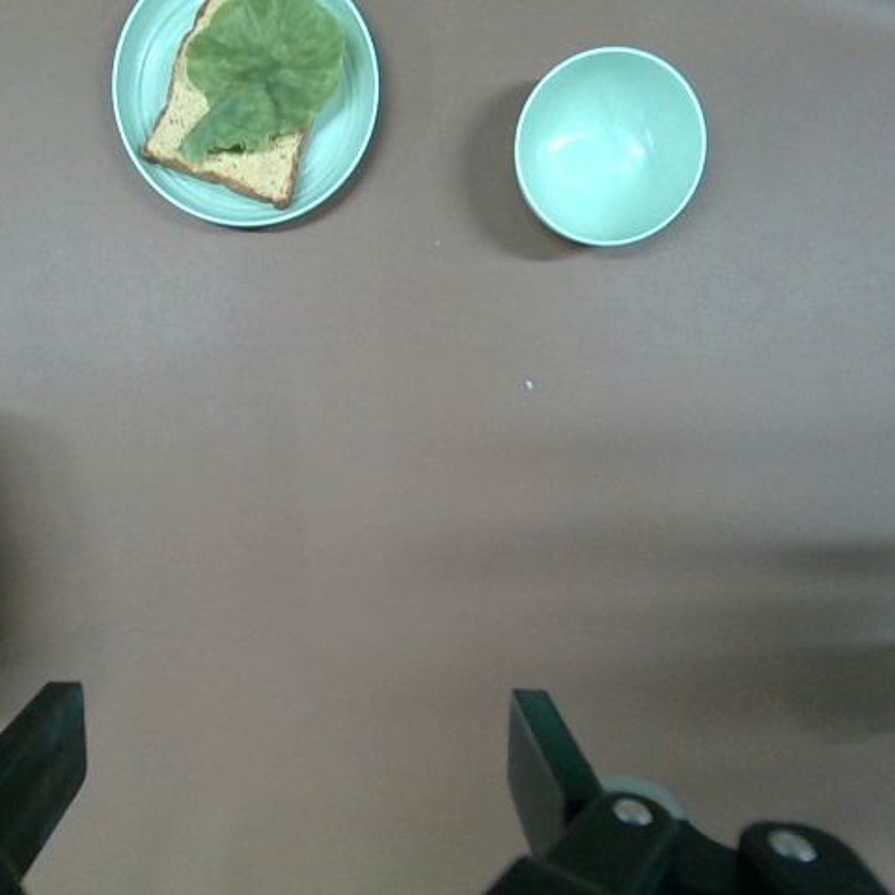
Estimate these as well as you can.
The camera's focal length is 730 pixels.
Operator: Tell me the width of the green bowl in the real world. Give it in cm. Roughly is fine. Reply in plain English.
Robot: I'd put it at 14 cm.
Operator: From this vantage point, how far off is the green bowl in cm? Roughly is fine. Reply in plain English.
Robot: The camera is 54 cm from the green bowl.
